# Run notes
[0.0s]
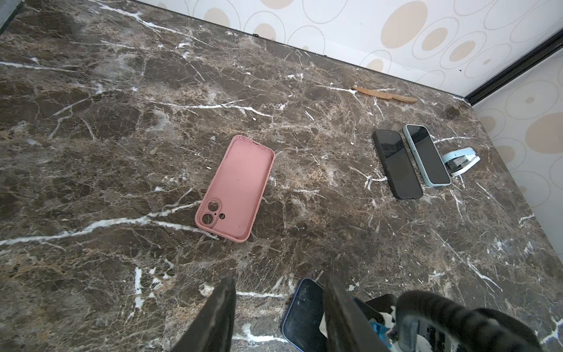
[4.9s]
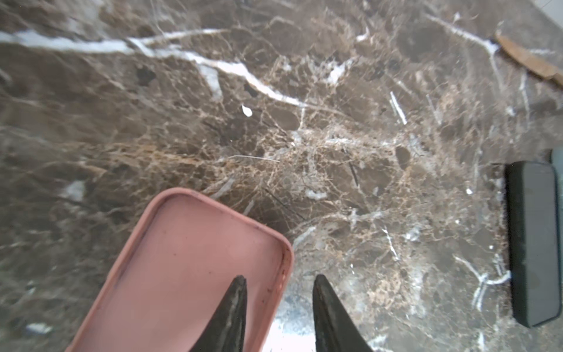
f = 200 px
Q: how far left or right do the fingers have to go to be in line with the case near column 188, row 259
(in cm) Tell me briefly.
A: 4.2 centimetres to the left, approximately.
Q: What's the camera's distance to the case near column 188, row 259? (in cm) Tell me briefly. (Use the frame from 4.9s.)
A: 9.4 centimetres from the camera.
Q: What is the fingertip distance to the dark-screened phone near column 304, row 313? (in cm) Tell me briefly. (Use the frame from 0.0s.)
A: 20.0 centimetres from the fingertips.
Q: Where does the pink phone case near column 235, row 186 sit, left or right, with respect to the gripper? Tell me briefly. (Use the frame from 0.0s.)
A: It's left for the pink phone case near column 235, row 186.
